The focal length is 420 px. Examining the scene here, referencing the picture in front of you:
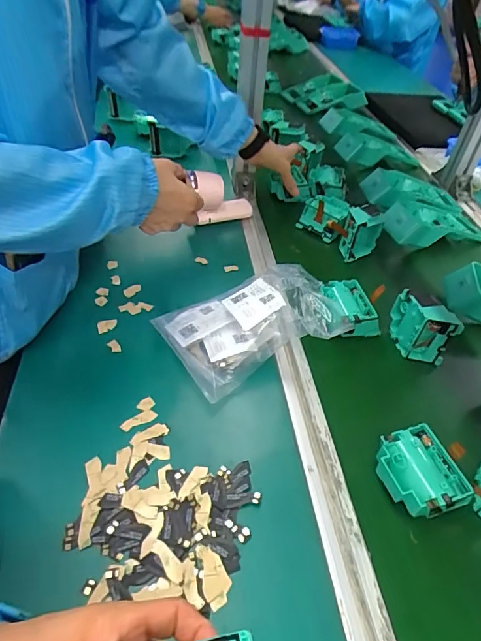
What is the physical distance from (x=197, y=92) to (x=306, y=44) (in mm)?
1511

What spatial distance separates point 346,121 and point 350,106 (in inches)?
7.52

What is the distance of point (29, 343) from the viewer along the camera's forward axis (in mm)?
501

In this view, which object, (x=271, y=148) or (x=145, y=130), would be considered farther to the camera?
(x=145, y=130)

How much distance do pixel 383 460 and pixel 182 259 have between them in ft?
1.540

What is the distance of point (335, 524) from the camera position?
37.7 centimetres

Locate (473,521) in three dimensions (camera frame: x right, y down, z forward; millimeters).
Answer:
(221, 191, 396)

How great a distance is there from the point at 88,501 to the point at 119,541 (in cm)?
4.8

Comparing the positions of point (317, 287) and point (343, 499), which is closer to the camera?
point (343, 499)

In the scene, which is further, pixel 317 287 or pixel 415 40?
pixel 415 40

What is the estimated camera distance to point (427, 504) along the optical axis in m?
0.366

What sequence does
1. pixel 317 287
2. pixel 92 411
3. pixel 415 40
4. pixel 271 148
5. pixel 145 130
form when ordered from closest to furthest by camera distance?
1. pixel 92 411
2. pixel 317 287
3. pixel 271 148
4. pixel 145 130
5. pixel 415 40

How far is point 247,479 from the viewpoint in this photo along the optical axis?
0.401 m

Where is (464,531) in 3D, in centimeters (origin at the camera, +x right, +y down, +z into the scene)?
(21.1, 19.8, 39.2)

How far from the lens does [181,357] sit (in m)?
0.496

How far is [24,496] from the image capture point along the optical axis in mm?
386

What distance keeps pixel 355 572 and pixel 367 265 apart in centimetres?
45.4

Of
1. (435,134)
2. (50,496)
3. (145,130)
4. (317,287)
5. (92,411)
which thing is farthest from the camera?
(435,134)

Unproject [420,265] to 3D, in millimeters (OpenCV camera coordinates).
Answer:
(298, -91, 692)

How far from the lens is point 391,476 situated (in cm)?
39.2

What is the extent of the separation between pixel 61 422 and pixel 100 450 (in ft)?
0.195

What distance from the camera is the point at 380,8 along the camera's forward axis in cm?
178.7

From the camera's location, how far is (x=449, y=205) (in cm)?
79.5
